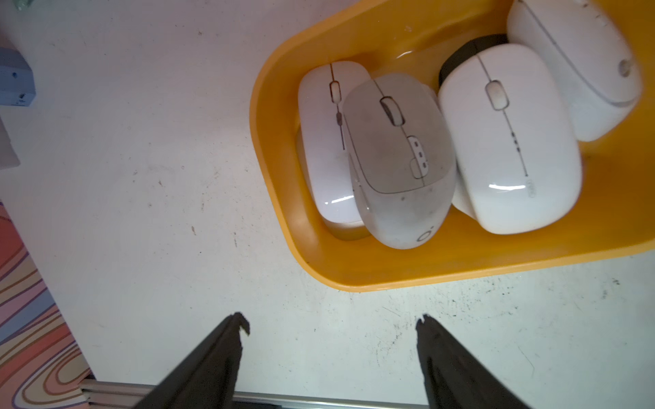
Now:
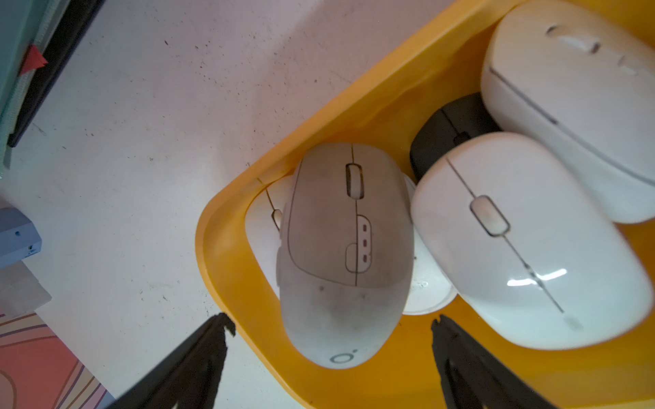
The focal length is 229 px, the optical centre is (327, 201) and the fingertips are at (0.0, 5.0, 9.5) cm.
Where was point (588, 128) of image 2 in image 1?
[572, 49]
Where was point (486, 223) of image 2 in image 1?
[494, 99]
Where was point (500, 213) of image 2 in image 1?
[505, 92]
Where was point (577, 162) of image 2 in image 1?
[560, 74]
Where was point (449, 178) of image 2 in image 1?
[475, 68]
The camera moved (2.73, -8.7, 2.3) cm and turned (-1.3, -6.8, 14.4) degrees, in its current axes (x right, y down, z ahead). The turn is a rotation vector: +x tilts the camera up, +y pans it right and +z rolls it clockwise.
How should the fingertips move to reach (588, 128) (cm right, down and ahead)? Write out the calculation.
Match in image 1: (572, 49)
Lens distortion: small
Corrected for the turn = (572, 49) rotated by (1.3, 6.8, -14.4) degrees = (588, -51)
Disparity in y = -51 - 128 = -179 px
Pixels from centre = -51 - 201 = -252 px
Depth = (focal length * move down - pixels from centre * move ahead) / disparity = (229 * (-8.7) - (-252) * 2.3) / (-179) = (-1992.3 - (-579.6)) / (-179) = -1412.7 / (-179) = 7.9 cm
Right of the camera = (x - centre x) * depth / focal length = (588 - 327) * 7.9 / 229 = 9.0 cm
Down from the camera = (y - centre y) * depth / focal length = (128 - 201) * 7.9 / 229 = -2.5 cm
Offset = (right, down, depth) - fingertips = (9.0, -2.5, 7.9) - (0.0, 5.0, 9.5) = (9.0, -7.5, -1.6) cm
If I closed now, would that point be between the fingertips? no
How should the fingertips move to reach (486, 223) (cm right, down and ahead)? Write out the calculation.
Match in image 1: (494, 99)
Lens distortion: small
Corrected for the turn = (494, 99) rotated by (1.3, 6.8, -14.4) degrees = (506, 36)
Disparity in y = 36 - 223 = -187 px
Pixels from centre = 36 - 201 = -165 px
Depth = (focal length * move down - pixels from centre * move ahead) / disparity = (229 * (-8.7) - (-165) * 2.3) / (-187) = (-1992.3 - (-379.5)) / (-187) = -1612.8 / (-187) = 8.6 cm
Right of the camera = (x - centre x) * depth / focal length = (486 - 327) * 8.6 / 229 = 6.0 cm
Down from the camera = (y - centre y) * depth / focal length = (223 - 201) * 8.6 / 229 = 0.8 cm
Offset = (right, down, depth) - fingertips = (6.0, 0.8, 8.6) - (0.0, 5.0, 9.5) = (6.0, -4.2, -0.9) cm
If I closed now, would that point be between the fingertips? no
